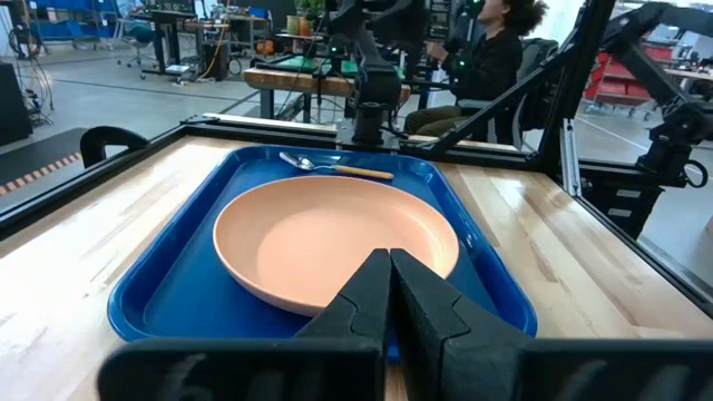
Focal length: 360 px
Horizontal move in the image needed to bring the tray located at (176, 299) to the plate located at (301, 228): right.
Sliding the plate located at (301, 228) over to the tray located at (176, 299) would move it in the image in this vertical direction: down.
